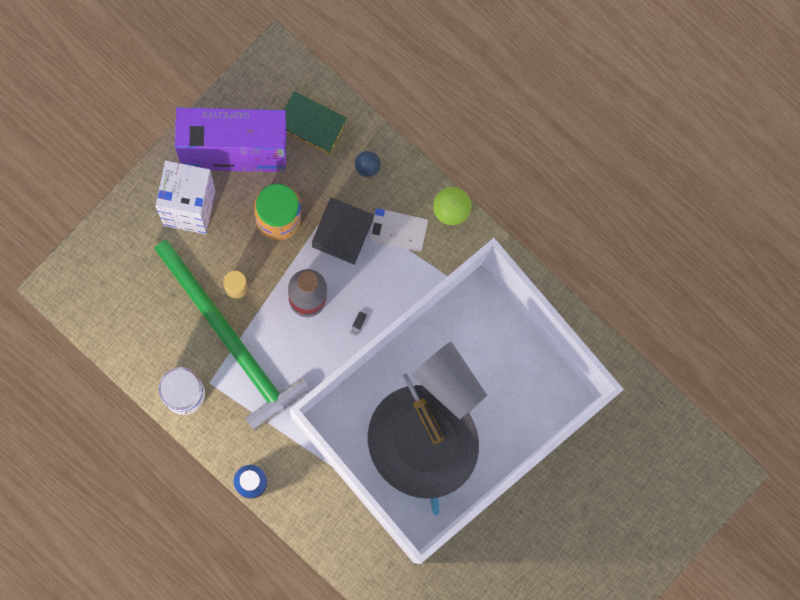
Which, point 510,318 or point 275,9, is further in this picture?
point 275,9

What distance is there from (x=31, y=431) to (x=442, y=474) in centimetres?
130.0

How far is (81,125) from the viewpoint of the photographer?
4.526m

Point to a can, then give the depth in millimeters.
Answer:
(181, 390), 3407 millimeters

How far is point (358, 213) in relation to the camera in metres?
3.499

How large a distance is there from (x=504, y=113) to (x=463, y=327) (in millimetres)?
1103

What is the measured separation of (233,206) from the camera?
356.5cm

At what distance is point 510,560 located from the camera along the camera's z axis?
11.550 feet

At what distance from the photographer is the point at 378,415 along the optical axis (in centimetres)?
343.7

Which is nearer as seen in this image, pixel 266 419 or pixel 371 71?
pixel 266 419

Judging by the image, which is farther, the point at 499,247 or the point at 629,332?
the point at 629,332

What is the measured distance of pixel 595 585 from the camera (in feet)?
11.555

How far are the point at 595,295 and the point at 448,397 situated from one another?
124.8 centimetres

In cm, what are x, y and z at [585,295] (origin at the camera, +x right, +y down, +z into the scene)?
(37.8, -0.9, 453.2)

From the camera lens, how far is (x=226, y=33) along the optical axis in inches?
179.56

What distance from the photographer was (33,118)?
178.09 inches

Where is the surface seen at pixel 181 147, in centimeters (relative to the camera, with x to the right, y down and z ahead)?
(-33.1, -23.1, 337.0)

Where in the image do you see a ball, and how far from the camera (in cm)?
[367,164], 354.0 cm

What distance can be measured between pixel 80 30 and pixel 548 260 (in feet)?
3.493
